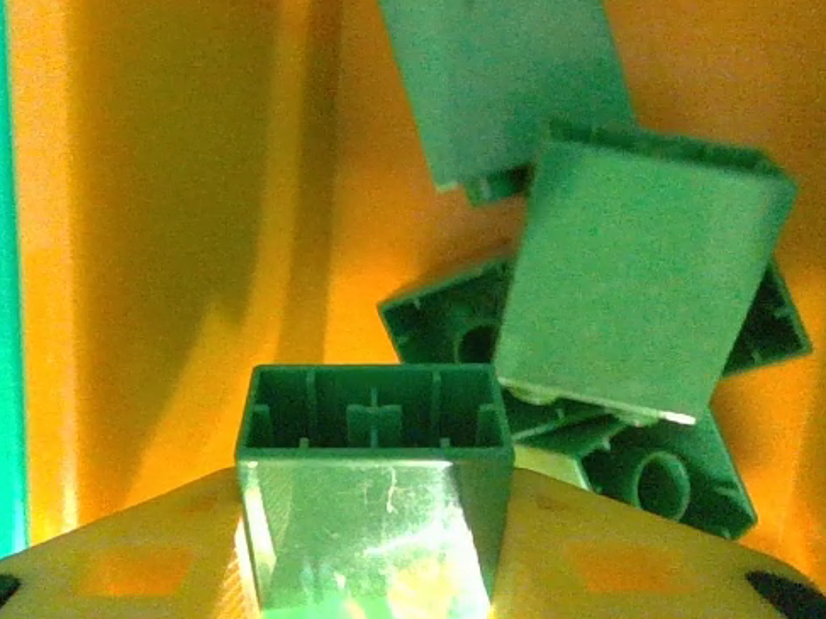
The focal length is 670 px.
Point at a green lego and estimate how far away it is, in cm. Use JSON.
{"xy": [373, 497], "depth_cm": 7.6}
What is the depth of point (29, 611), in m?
0.058
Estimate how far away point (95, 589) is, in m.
0.065
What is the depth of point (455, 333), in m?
0.124
